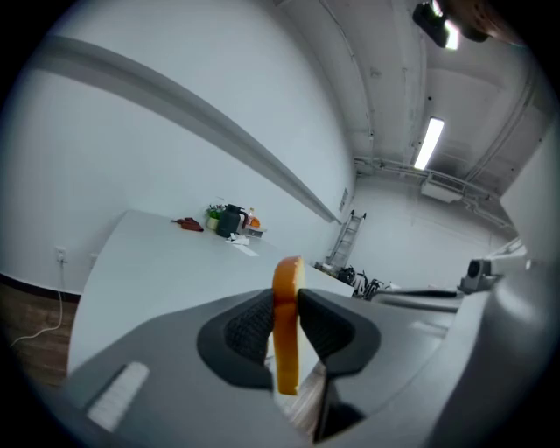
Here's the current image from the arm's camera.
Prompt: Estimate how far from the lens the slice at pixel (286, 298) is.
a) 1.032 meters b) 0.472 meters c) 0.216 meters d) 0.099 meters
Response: d)

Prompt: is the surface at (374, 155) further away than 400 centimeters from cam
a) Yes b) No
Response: b)

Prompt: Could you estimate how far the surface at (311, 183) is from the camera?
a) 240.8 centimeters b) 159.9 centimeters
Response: b)

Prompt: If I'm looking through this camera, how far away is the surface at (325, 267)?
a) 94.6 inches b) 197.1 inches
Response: a)

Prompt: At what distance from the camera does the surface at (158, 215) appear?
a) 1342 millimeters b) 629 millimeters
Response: b)

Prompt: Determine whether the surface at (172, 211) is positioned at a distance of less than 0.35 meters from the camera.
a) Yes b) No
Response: b)

